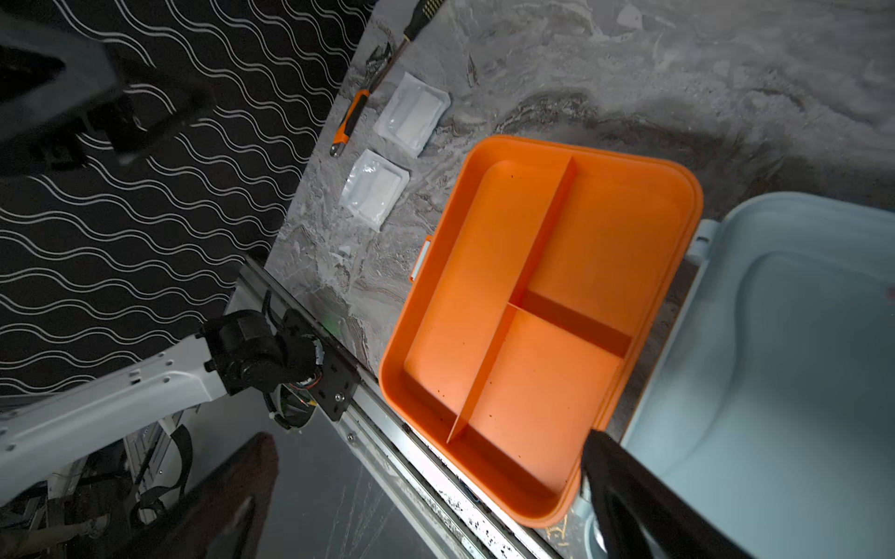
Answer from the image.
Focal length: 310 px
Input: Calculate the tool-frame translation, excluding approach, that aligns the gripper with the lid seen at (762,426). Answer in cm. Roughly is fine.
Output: 18 cm right, then 6 cm down.
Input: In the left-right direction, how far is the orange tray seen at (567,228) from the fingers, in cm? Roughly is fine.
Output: 10 cm right.
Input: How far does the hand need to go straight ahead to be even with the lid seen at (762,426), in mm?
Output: 56 mm.
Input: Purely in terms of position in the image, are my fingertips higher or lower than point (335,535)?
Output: Higher.
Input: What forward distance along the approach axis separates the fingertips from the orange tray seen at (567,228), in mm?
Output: 158 mm.
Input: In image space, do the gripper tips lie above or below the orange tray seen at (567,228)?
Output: Below.
